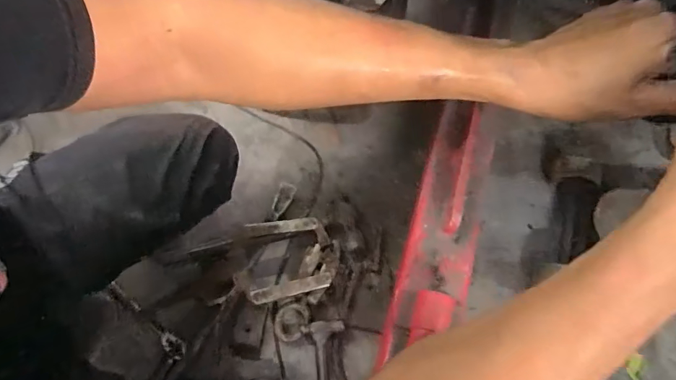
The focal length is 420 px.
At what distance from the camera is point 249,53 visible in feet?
0.94

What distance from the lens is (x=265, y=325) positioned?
775mm

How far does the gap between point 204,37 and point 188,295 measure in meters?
0.57

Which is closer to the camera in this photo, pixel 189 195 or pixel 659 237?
pixel 659 237

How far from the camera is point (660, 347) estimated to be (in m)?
0.76

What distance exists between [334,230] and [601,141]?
1.989ft

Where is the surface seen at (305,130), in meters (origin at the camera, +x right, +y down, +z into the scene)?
(-0.071, -0.129, 0.918)

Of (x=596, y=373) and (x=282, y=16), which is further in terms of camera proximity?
(x=282, y=16)

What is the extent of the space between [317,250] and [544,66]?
0.57 meters

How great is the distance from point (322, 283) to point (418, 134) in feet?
1.25

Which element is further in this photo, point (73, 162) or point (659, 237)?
point (73, 162)

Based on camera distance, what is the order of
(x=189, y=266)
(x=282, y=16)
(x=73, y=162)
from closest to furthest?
1. (x=282, y=16)
2. (x=73, y=162)
3. (x=189, y=266)

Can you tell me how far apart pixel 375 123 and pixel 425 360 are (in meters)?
0.71

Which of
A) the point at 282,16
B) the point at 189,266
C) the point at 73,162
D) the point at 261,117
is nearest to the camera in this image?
the point at 282,16

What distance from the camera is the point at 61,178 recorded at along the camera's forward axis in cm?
54.2

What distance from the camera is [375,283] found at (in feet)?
2.54

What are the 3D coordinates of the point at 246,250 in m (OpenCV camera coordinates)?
(-0.170, 0.112, 0.789)

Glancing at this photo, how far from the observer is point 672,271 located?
209mm

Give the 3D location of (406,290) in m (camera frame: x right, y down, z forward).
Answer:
(0.098, 0.142, 0.605)

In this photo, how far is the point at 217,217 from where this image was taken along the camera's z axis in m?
0.84

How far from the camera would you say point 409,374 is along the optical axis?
0.26m

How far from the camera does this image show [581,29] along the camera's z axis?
0.29 meters

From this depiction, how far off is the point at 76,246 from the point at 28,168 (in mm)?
121
